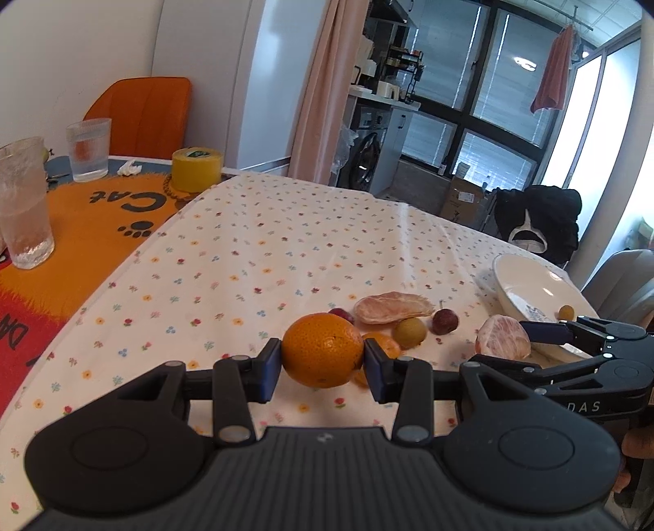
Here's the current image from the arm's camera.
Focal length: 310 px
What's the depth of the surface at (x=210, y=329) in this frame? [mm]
217 mm
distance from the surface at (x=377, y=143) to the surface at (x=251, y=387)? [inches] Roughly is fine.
81 in
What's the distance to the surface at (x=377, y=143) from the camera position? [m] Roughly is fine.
1.91 m
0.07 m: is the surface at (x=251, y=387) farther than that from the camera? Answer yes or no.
yes
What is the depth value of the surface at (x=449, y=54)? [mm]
2085 mm
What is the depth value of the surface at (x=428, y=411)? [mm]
68 mm
